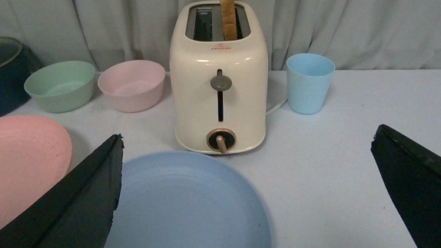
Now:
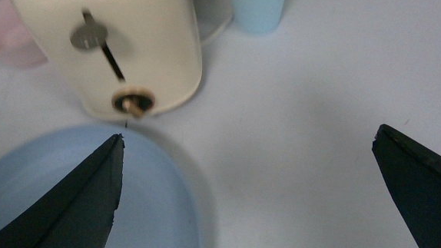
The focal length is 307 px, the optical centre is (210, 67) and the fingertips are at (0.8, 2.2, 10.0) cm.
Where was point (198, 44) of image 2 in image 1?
[265, 112]
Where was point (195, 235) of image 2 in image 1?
[265, 234]
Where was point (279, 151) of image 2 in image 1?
[323, 193]
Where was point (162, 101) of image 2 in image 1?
[239, 145]
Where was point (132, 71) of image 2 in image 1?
[229, 116]
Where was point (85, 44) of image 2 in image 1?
[217, 87]
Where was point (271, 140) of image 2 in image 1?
[317, 185]
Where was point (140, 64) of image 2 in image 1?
[236, 112]
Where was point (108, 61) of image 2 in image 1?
[218, 105]
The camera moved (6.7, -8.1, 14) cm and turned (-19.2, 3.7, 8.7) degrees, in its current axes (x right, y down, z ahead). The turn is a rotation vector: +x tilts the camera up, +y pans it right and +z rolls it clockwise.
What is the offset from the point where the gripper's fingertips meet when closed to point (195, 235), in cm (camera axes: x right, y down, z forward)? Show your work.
In image 1: (265, 234)
Lens distortion: small
With the camera's turn undone = (265, 234) rotated by (19.2, -3.7, -8.7) degrees = (254, 110)
Disparity in y = 110 - 235 = -125 px
Pixels from centre = 110 - 67 = 43 px
Depth = (focal length · move down - pixels from centre · move ahead) / disparity = (307 · (-8.1) - 43 · 14) / (-125) = (-2486.7 - 602) / (-125) = -3088.7 / (-125) = 24.7 cm
Right of the camera ≈ -1.2 cm
Down from the camera ≈ 13.7 cm
From the fingertips = (right, down, depth) - fingertips = (-1.2, 13.7, 24.7) - (0.8, 2.2, 10.0) = (-2.0, 11.5, 14.7) cm
If I closed now, would that point be between the fingertips? no
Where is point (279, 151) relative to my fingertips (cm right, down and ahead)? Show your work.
In image 1: (323, 193)
Lens distortion: small
With the camera's turn undone = (323, 193) rotated by (19.2, -3.7, -8.7) degrees = (303, 68)
Disparity in y = 68 - 151 = -83 px
Pixels from centre = 68 - 67 = 1 px
Depth = (focal length · move down - pixels from centre · move ahead) / disparity = (307 · (-8.1) - 1 · 14) / (-83) = (-2486.7 - 14) / (-83) = -2500.7 / (-83) = 30.1 cm
Right of the camera = (x - centre x) · depth / focal length = (279 - 210) · 30.1 / 307 = 6.8 cm
Down from the camera = (y - centre y) · depth / focal length = (151 - 67) · 30.1 / 307 = 8.2 cm
From the fingertips = (right, down, depth) - fingertips = (6.8, 8.2, 30.1) - (0.8, 2.2, 10.0) = (6.0, 6.0, 20.1) cm
If I closed now, would that point be between the fingertips? no
